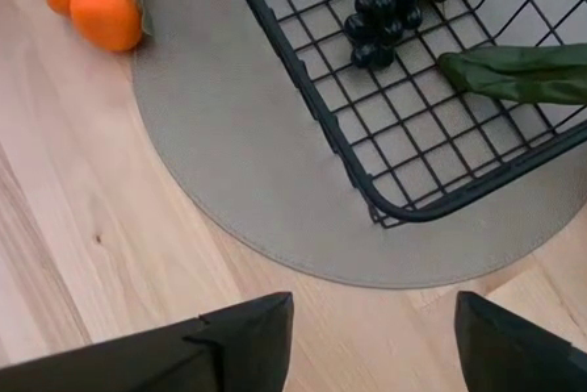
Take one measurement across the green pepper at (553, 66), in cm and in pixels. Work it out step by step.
Real size ≈ 3.5 cm
Endpoints: (552, 103), (554, 47)
Size in the image = √((554 − 552)² + (103 − 47)²) = 56 px
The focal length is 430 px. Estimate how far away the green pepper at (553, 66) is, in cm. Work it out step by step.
Depth = focal length × real size / size in the image = 430 × 3.5 / 56 = 26.9 cm
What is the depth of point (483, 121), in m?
0.318
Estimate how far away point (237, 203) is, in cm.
29.1
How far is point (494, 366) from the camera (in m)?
0.083
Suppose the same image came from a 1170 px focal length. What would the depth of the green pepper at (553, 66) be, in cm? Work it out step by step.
Depth = focal length × real size / size in the image = 1170 × 3.5 / 56 = 73.1 cm
